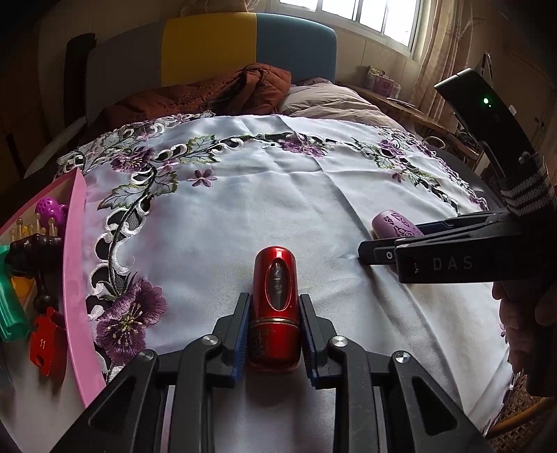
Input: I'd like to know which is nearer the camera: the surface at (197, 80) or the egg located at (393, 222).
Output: The egg located at (393, 222)
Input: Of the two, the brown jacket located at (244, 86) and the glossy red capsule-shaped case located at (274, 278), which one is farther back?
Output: The brown jacket
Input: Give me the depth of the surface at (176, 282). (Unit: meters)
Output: 0.126 metres
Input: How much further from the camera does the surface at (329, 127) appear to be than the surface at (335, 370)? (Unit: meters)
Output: 0.286 metres
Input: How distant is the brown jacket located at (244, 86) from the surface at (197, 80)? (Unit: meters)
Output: 0.315 metres
